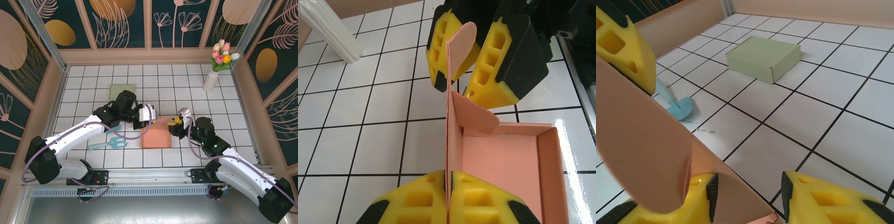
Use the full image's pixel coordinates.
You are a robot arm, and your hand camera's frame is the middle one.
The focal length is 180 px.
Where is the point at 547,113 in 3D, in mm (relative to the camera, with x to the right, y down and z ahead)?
(164, 1, 297)

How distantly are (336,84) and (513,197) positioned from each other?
19.69 inches

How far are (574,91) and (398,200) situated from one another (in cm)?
33.8

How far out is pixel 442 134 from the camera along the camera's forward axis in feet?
1.063

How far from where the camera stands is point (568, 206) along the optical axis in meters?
0.237

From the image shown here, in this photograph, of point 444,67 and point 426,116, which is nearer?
point 444,67

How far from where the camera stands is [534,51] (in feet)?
0.384

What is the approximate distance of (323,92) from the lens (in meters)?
0.452

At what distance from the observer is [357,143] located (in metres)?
0.359

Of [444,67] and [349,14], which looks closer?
[444,67]

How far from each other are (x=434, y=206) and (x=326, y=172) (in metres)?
0.369

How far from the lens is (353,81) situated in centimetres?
44.5

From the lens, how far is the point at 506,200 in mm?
63

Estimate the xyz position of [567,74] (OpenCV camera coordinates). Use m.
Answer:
(0.213, -0.067, 0.320)

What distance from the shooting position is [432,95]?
1.212 feet

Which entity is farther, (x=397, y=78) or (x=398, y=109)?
(x=397, y=78)

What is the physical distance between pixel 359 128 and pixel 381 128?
52 mm
